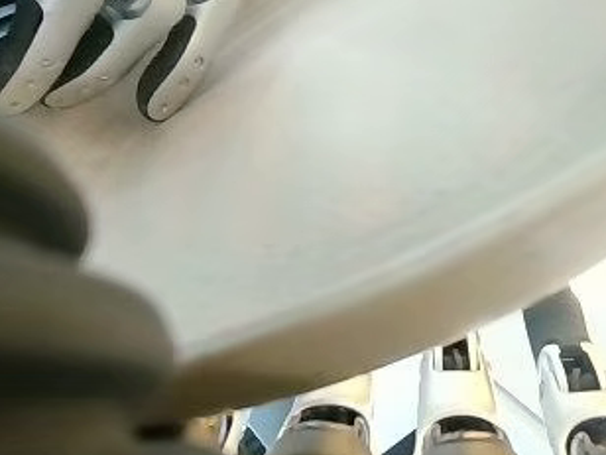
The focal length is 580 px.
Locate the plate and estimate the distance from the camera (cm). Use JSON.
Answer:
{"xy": [465, 99], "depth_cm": 11.6}

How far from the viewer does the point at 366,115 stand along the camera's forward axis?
0.128m

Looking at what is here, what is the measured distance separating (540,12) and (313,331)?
0.090 meters

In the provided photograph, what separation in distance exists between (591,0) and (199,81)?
0.108 metres

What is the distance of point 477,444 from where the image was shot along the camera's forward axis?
7.9 centimetres

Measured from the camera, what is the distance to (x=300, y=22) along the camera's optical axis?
16.5 cm

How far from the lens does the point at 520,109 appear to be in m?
0.106

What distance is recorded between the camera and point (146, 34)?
17.2 cm

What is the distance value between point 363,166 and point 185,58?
0.261 ft

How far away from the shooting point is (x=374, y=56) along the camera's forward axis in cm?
13.9

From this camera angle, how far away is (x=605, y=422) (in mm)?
74

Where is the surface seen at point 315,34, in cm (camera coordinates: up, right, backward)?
(5.0, 0.4, -15.8)

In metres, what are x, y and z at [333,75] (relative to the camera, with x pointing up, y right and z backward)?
(0.036, 0.008, -0.143)

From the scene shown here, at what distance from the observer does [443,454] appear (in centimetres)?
7.7
